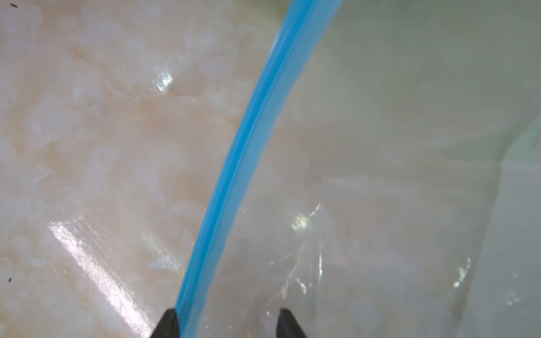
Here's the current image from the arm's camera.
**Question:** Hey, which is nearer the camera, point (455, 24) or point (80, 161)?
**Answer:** Point (80, 161).

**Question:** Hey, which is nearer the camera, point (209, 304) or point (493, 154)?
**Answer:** Point (209, 304).

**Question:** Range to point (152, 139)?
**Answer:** 5.6 in.

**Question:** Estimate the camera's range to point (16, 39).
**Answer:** 5.6 in.

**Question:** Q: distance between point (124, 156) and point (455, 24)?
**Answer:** 7.5 in.

